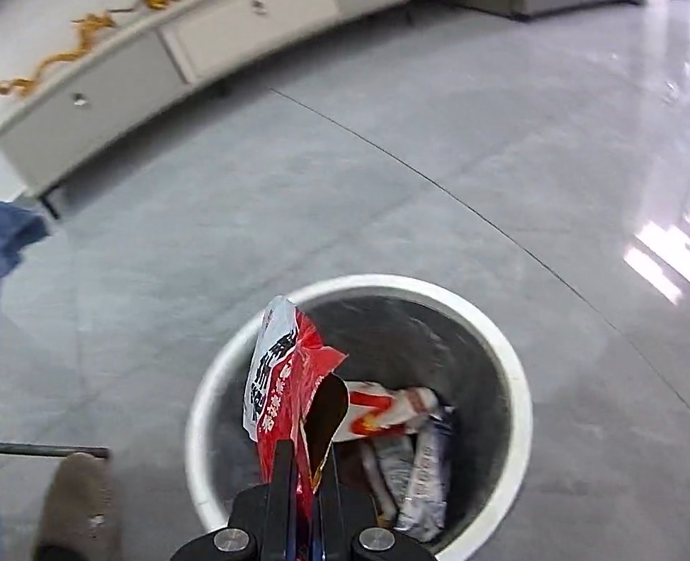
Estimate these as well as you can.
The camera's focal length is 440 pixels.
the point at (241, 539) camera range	7cm
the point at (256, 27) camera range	125cm
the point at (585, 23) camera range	134cm
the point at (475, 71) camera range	114cm
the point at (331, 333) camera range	37cm
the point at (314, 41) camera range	155cm
